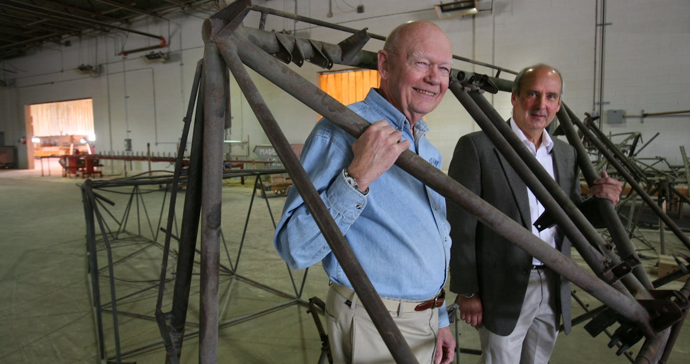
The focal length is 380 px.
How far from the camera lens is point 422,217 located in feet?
3.96

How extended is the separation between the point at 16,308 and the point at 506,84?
4.67 meters

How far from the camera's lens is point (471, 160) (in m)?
1.71

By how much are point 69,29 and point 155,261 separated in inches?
563

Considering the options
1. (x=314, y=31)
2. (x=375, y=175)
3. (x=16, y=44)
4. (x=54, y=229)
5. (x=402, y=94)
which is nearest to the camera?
(x=375, y=175)

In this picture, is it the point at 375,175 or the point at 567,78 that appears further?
the point at 567,78

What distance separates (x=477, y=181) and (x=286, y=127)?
394 inches

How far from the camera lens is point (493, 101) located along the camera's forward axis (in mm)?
8172

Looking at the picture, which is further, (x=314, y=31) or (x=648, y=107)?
(x=314, y=31)

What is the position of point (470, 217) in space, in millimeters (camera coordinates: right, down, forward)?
(547, 155, 1664)

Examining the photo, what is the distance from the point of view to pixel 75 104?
19062 mm

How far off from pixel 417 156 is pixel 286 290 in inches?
135

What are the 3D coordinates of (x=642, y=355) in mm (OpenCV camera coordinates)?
(900, 524, 1152)

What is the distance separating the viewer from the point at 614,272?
4.16ft

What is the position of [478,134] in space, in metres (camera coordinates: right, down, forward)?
(0.62, -0.22, 1.76)

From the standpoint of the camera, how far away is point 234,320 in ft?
11.0

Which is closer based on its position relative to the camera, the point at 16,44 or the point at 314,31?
the point at 314,31

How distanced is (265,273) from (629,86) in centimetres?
752

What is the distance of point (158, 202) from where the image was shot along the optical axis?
9422 mm

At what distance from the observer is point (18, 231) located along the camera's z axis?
648 centimetres

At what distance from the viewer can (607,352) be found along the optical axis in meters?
2.78

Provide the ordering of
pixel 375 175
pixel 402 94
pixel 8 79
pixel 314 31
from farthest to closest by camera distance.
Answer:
1. pixel 8 79
2. pixel 314 31
3. pixel 402 94
4. pixel 375 175

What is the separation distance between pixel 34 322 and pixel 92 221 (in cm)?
138
